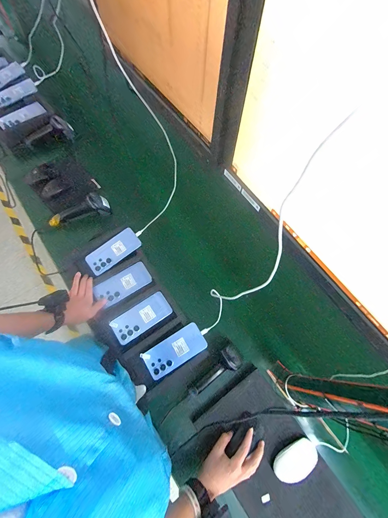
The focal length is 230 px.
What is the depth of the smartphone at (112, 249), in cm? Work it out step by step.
Edge pixels: (89, 268), (136, 235)
Real size across the view ~ 18.1 cm
Size in the image = sqrt((136 - 89)**2 + (268 - 235)**2) = 57 px
Depth = focal length * real size / size in the image = 230 * 18.1 / 57 = 73.0 cm
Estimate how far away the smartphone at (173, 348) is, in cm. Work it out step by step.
Edge pixels: (147, 369), (202, 334)
Real size across the view ~ 18.0 cm
Size in the image = sqrt((202 - 147)**2 + (369 - 334)**2) = 65 px
Depth = focal length * real size / size in the image = 230 * 18.0 / 65 = 63.7 cm
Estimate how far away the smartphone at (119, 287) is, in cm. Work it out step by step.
Edge pixels: (97, 299), (148, 270)
Real size across the view ~ 17.3 cm
Size in the image = sqrt((148 - 97)**2 + (299 - 270)**2) = 59 px
Depth = focal length * real size / size in the image = 230 * 17.3 / 59 = 67.4 cm
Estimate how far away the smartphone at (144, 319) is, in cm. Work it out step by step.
Edge pixels: (114, 335), (167, 301)
Real size across the view ~ 18.1 cm
Size in the image = sqrt((167 - 114)**2 + (335 - 301)**2) = 63 px
Depth = focal length * real size / size in the image = 230 * 18.1 / 63 = 66.1 cm
